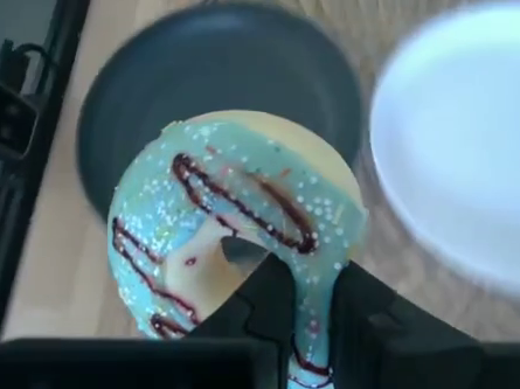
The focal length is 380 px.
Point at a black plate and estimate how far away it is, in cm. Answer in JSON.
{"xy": [234, 56], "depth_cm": 28.2}
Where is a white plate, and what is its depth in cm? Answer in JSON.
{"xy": [506, 110], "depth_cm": 25.9}
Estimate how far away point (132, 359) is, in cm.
3.5
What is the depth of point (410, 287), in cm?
23.6
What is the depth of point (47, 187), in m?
0.284
